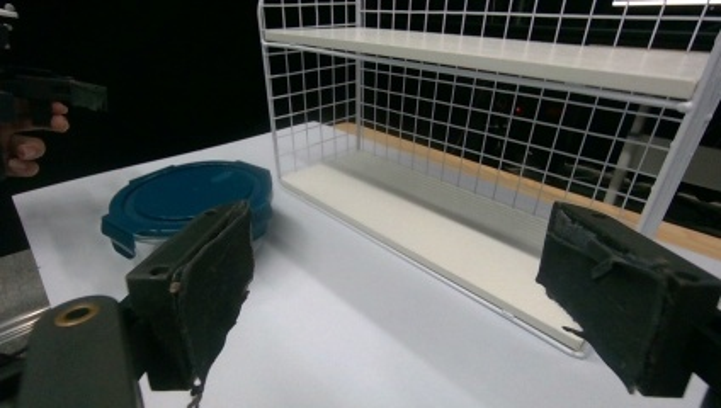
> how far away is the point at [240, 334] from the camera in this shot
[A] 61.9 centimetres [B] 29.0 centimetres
B
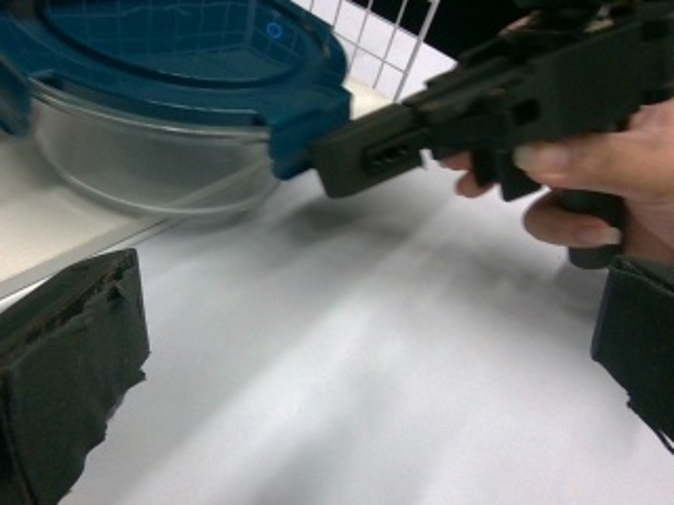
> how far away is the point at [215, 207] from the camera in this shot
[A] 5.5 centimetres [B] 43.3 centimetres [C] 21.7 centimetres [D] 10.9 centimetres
C
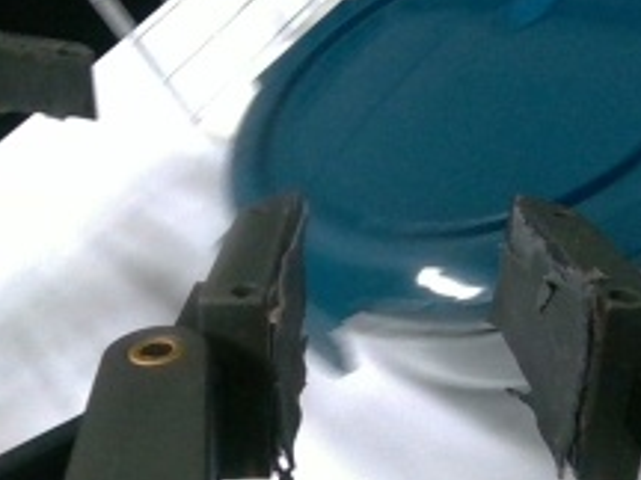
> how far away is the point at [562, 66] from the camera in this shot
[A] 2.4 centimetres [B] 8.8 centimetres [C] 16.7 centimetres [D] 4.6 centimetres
C
